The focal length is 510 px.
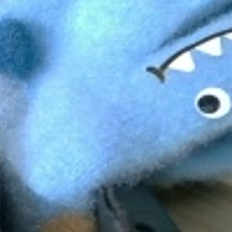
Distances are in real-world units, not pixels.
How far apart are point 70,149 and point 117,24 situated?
1.05 inches

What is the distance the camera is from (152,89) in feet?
0.277

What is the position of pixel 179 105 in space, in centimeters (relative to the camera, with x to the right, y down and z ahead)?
(0.9, -0.1, 8.3)

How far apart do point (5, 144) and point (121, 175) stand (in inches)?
0.91

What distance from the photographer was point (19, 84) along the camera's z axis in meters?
0.109

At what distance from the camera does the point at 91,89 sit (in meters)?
0.088

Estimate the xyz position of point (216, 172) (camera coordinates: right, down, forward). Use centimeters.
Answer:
(1.5, 0.9, 8.4)

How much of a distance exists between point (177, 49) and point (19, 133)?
3.0 cm

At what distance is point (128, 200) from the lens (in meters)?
0.078

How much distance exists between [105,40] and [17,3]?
0.025 m

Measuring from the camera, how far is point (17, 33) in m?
0.108

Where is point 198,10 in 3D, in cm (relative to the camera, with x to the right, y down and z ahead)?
(1.3, -1.7, 9.2)

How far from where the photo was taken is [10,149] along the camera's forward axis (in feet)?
0.289

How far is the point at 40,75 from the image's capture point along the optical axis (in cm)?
10.8

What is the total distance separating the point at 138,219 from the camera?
0.073 m

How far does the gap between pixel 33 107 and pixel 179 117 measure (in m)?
0.030

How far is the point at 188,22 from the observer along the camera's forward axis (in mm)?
92
